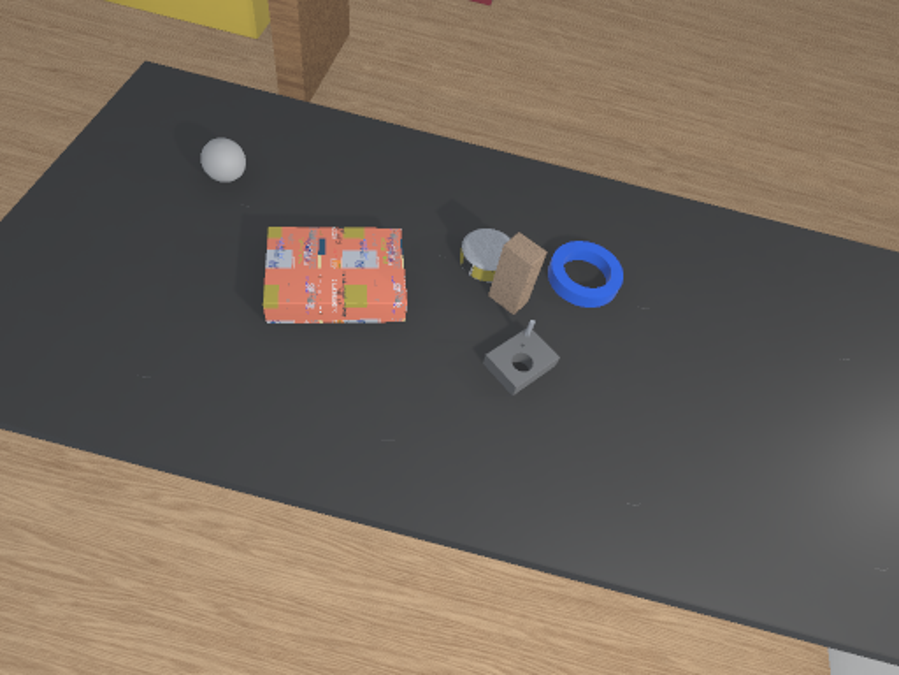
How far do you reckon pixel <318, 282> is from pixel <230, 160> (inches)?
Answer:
11
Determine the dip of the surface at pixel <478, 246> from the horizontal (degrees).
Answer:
0
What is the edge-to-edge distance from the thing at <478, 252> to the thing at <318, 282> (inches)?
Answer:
4
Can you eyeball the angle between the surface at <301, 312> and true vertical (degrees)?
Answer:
2
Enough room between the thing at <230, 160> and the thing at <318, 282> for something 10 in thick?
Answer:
nope
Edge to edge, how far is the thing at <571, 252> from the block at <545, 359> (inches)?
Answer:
4
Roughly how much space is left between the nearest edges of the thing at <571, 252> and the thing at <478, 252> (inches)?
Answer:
2
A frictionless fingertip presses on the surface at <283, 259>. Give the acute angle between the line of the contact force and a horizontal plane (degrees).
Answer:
90
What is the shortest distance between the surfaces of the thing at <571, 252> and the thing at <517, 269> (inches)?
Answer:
2
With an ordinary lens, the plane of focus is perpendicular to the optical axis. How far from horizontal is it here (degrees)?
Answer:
34
